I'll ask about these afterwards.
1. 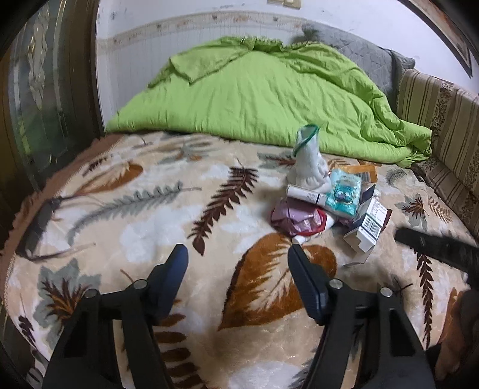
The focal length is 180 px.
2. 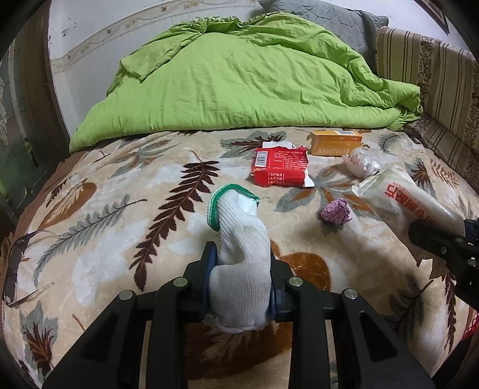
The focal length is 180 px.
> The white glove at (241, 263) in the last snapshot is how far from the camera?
around 8.0 cm
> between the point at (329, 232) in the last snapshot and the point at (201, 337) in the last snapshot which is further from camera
the point at (329, 232) in the last snapshot
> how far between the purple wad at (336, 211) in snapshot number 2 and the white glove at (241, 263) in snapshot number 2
around 15.1 cm
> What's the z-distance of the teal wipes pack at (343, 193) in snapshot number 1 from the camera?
around 24.2 cm
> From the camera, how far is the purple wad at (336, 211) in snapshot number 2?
around 18.4 cm
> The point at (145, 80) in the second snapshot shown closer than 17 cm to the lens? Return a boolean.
false
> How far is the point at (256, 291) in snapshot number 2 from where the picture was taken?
around 7.1 cm
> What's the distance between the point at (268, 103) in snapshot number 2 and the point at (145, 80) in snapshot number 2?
around 36.3 cm
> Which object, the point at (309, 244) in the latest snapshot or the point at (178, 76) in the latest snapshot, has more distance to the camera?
the point at (178, 76) in the latest snapshot
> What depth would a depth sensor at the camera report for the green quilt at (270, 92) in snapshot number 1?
around 52.2 cm
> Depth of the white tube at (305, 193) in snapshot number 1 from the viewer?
around 21.0 cm
